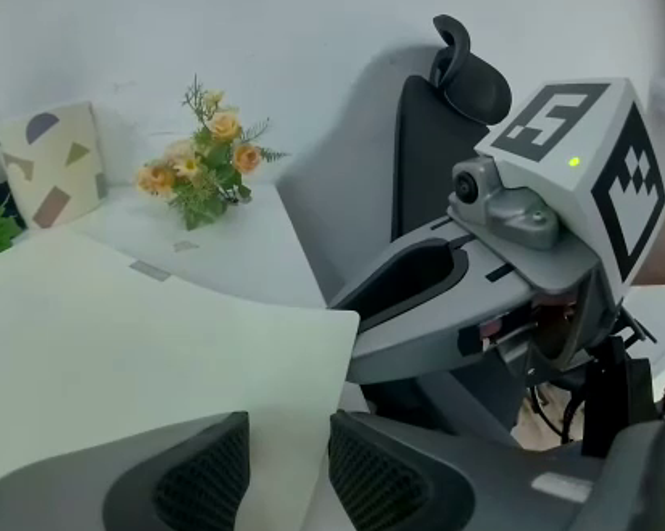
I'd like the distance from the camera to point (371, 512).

5.7 cm

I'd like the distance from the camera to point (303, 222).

61.9 cm

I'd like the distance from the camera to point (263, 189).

48.8 cm

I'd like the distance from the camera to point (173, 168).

24.8 cm

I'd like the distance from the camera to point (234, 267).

26.4 cm

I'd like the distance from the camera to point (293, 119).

46.9 cm

